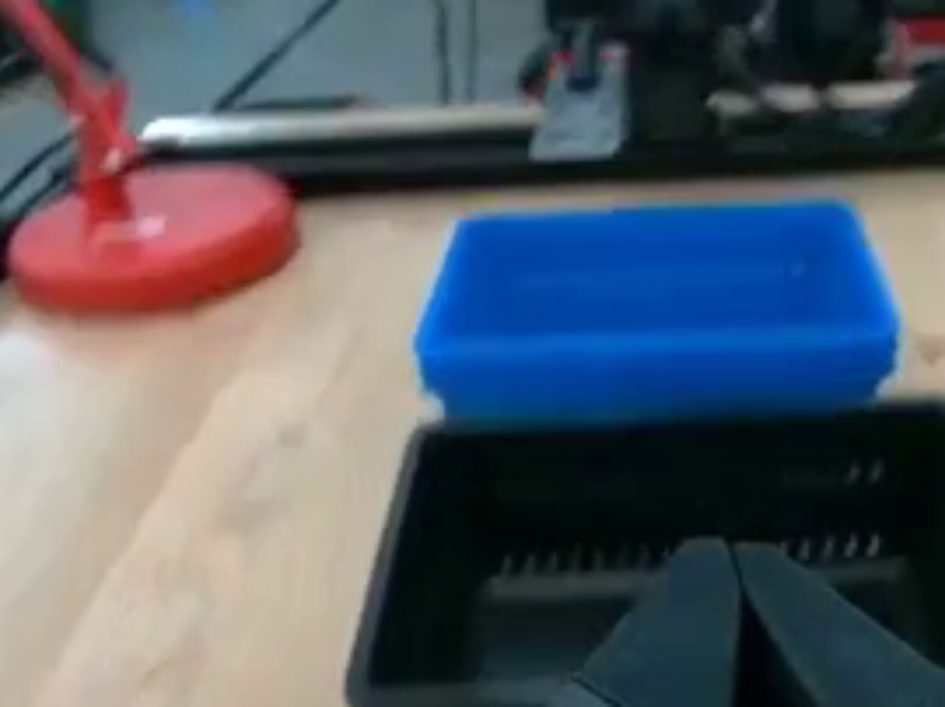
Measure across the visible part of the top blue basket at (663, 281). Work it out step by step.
Physical span ≈ 15.3 cm
Edge pixels: (420, 322), (892, 302)
Apparent span = √((892 − 420)² + (322 − 302)²) = 472 px
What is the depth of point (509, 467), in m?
0.329
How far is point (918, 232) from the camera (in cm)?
59.0
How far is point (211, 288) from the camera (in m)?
0.565
